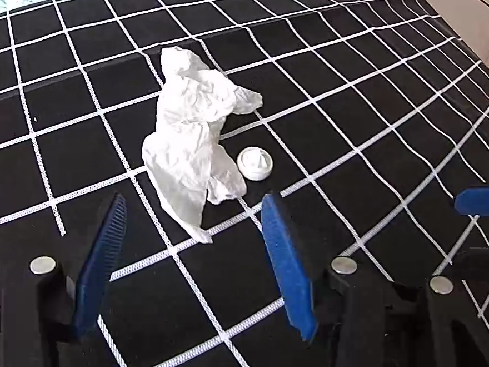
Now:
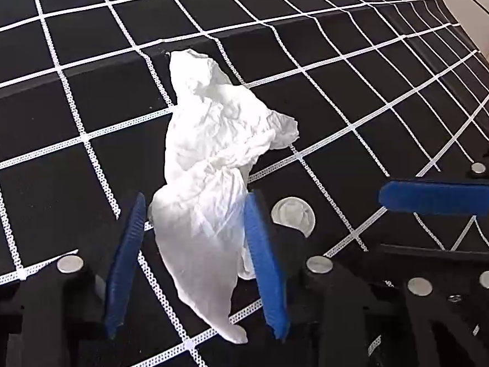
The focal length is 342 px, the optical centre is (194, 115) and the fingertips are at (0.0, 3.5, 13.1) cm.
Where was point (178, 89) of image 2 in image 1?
[166, 73]
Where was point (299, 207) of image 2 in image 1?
[256, 152]
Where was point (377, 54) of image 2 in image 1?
[344, 45]
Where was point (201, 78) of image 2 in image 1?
[183, 65]
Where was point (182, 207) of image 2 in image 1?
[164, 145]
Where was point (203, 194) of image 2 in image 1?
[180, 136]
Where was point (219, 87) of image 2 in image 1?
[198, 71]
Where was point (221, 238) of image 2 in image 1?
[192, 165]
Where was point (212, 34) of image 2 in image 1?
[198, 36]
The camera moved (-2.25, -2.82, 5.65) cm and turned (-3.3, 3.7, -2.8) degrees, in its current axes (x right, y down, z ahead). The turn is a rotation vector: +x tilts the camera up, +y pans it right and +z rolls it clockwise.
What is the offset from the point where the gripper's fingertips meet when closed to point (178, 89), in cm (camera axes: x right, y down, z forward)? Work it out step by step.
Match in image 1: (166, 73)
Lens distortion: small
With the camera's turn undone = (166, 73) rotated by (3.3, -3.7, 2.8) degrees = (146, 51)
Shift in y = 51 - 89 = -38 px
Pixels from centre = 51 - 115 = -64 px
Depth = (focal length * move down - pixels from centre * move ahead) / shift = (342 * (-2.82) - (-64) * 5.65) / (-38) = (-964.44 - (-361.6)) / (-38) = -602.84 / (-38) = 15.9 cm
Right of the camera = (x - centre x) * depth / focal length = (178 - 194) * 15.9 / 342 = -0.7 cm
Down from the camera = (y - centre y) * depth / focal length = (89 - 115) * 15.9 / 342 = -1.2 cm
Offset = (right, down, depth) - fingertips = (-0.7, -1.2, 15.9) - (0.0, 3.5, 13.1) = (-0.7, -4.7, 2.8) cm
If I closed now, would that point be between the fingertips? no
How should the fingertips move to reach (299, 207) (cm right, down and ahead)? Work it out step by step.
Match in image 1: (256, 152)
Lens distortion: small
With the camera's turn undone = (256, 152) rotated by (3.3, -3.7, 2.8) degrees = (232, 134)
Shift in y = 134 - 207 = -73 px
Pixels from centre = 134 - 115 = 19 px
Depth = (focal length * move down - pixels from centre * move ahead) / shift = (342 * (-2.82) - 19 * 5.65) / (-73) = (-964.44 - 107.35) / (-73) = -1071.79 / (-73) = 14.7 cm
Right of the camera ≈ 4.8 cm
Down from the camera ≈ 4.2 cm
Offset = (right, down, depth) - fingertips = (4.8, 4.2, 14.7) - (0.0, 3.5, 13.1) = (4.8, 0.7, 1.6) cm
If I closed now, would that point be between the fingertips? maybe
